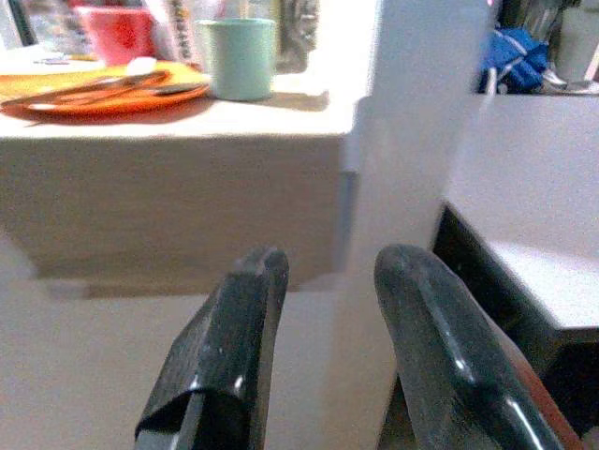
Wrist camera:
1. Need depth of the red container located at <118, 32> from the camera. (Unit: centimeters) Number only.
57.6
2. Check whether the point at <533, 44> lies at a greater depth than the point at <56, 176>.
Yep.
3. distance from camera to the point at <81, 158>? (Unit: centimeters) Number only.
33.1
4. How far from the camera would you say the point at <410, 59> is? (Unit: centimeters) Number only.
31.4
